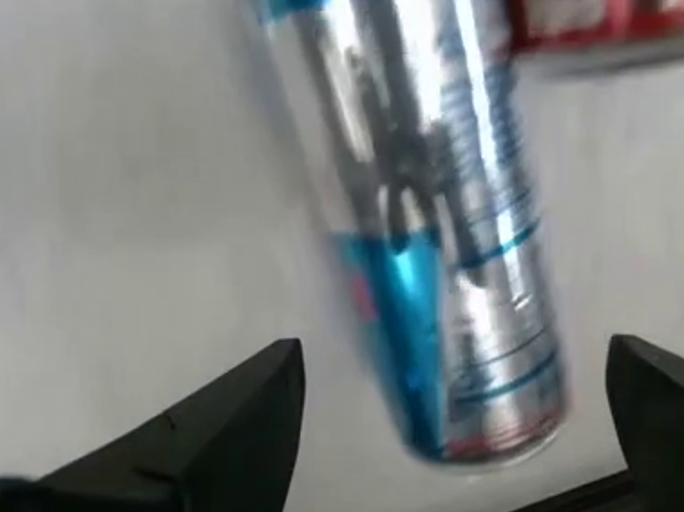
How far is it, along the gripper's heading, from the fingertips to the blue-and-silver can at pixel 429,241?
1.0 inches.
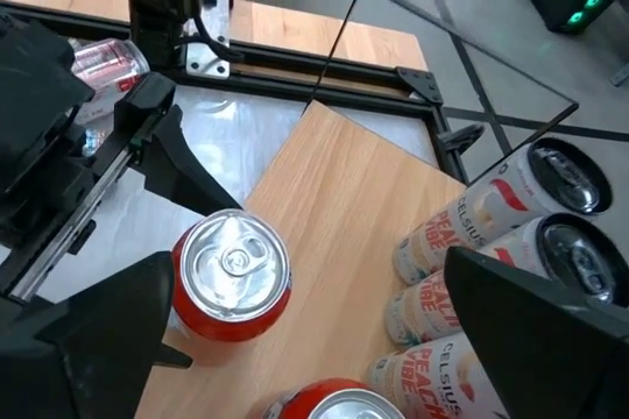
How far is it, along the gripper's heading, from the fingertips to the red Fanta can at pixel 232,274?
2.3 inches.
